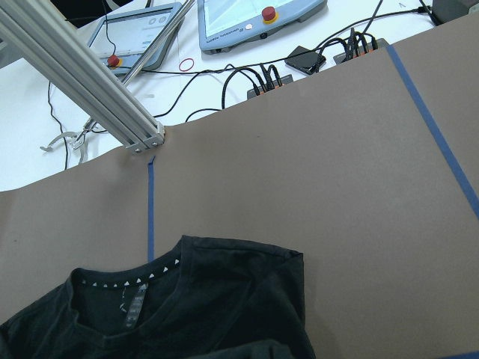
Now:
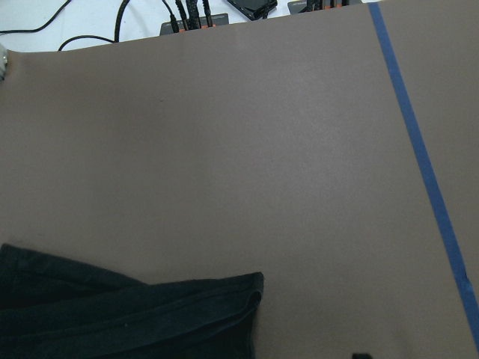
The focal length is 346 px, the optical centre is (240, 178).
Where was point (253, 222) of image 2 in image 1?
[329, 198]
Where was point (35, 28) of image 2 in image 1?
[165, 112]
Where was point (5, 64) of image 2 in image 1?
[164, 134]
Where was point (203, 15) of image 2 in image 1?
[274, 79]
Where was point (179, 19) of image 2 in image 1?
[259, 85]
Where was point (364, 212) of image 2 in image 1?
[403, 179]
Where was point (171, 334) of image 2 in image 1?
[289, 266]
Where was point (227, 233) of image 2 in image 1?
[313, 207]
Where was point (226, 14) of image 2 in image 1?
[290, 75]
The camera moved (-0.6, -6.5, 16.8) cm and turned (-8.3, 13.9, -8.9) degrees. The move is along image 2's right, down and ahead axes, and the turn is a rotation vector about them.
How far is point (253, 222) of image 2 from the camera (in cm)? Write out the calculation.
Match in image 1: (329, 198)
Lens distortion: small
With the camera's turn undone = (329, 198) rotated by (8.3, -13.9, 8.9) degrees = (243, 155)
Shift in y = 155 − 222 = -67 px
Pixels from centre = 155 − 178 = -23 px
Depth = (focal length × move down − pixels from centre × move ahead) ÷ shift = (346 × (-6.5) − (-23) × 16.8) ÷ (-67) = (-2249 − (-386.4)) ÷ (-67) = -1862.6 ÷ (-67) = 27.8 cm
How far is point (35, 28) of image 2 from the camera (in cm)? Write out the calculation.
Match in image 1: (165, 112)
Lens distortion: small
With the camera's turn undone = (165, 112) rotated by (8.3, -13.9, 8.9) degrees = (82, 30)
Shift in x = 82 − 35 = 47 px
Pixels from centre = 82 − 240 = -158 px
Depth = (focal length × move right − pixels from centre × move ahead) ÷ shift = (346 × (-0.6) − (-158) × 16.8) ÷ 47 = (-207.6 − (-2654.4)) ÷ 47 = 2446.8 ÷ 47 = 52.1 cm
